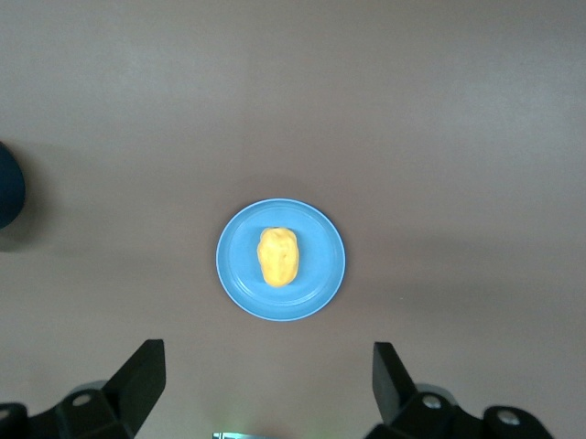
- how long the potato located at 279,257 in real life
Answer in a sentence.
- The longest visible dimension of the potato located at 279,257 is 8.7 centimeters.
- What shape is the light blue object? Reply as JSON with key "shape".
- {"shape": "round"}
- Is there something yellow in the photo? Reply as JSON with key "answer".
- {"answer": "yes"}
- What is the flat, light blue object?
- a plate
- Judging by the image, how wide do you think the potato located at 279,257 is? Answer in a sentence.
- From the image, the width of the potato located at 279,257 is estimated at 5.9 centimeters.
